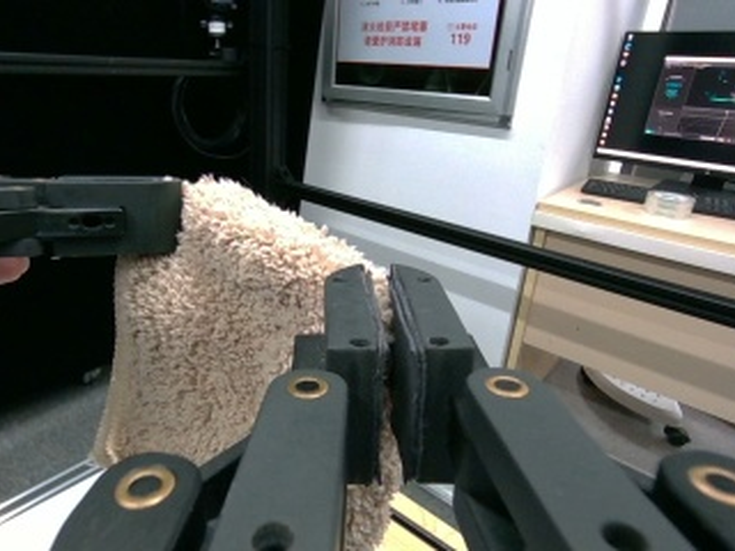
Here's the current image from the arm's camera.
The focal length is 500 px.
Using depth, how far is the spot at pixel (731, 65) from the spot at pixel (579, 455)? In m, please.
Around 1.66 m.
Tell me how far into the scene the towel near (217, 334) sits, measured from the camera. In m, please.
Around 0.16 m.
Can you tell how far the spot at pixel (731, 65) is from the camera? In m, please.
Around 1.34 m.
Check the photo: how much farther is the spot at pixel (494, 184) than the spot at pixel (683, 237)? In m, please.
Around 0.20 m.
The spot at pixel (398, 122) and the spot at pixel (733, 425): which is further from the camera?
The spot at pixel (733, 425).
